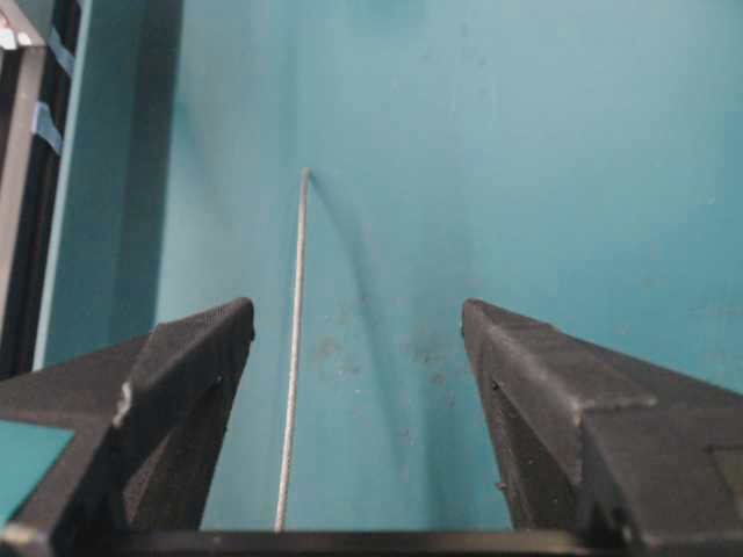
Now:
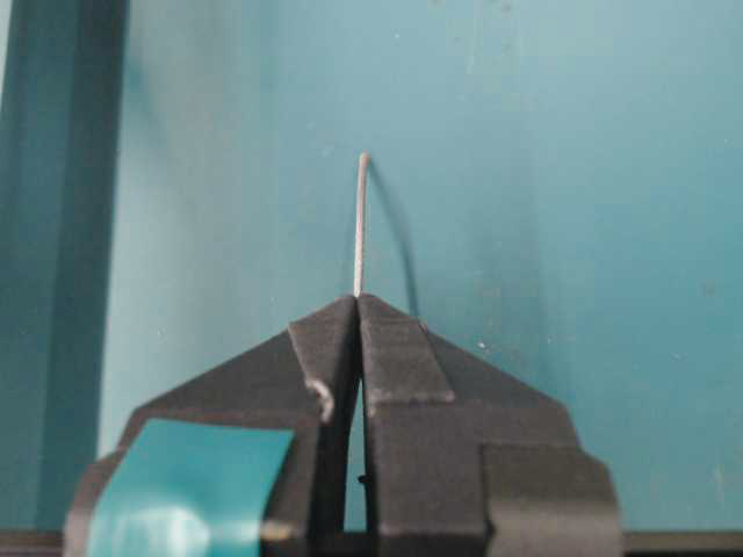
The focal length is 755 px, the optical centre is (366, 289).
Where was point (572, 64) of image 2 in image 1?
[538, 102]
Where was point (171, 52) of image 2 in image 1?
[212, 91]
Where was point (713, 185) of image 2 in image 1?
[652, 198]
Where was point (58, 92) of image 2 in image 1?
[120, 122]
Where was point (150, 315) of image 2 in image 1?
[192, 298]
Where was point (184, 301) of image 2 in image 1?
[220, 287]
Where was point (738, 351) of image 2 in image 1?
[673, 329]
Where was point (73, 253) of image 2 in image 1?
[130, 249]
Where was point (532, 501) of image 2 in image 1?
on the gripper
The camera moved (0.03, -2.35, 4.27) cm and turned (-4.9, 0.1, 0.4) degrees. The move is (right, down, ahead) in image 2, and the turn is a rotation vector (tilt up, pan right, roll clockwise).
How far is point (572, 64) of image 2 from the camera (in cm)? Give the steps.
Match in image 1: (538, 102)
Lens distortion: small
Corrected for the turn = (538, 102) rotated by (4.9, -0.1, -0.4) degrees = (539, 31)
Shift in x = 539 − 572 = -33 px
Pixels from centre = 539 − 366 = 173 px
Depth = (focal length × move right − pixels from centre × move ahead) ÷ shift = (755 × 0.03 − 173 × 4.27) ÷ (-33) = (22.65 − 738.71) ÷ (-33) = -716.06 ÷ (-33) = 21.7 cm
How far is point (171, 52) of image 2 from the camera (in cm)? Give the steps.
Match in image 1: (212, 91)
Lens distortion: small
Corrected for the turn = (212, 91) rotated by (4.9, -0.1, -0.4) degrees = (205, 21)
Shift in x = 205 − 171 = 34 px
Pixels from centre = 205 − 366 = -161 px
Depth = (focal length × move right − pixels from centre × move ahead) ÷ shift = (755 × 0.03 − (-161) × 4.27) ÷ 34 = (22.65 − (-687.47)) ÷ 34 = 710.12 ÷ 34 = 20.9 cm
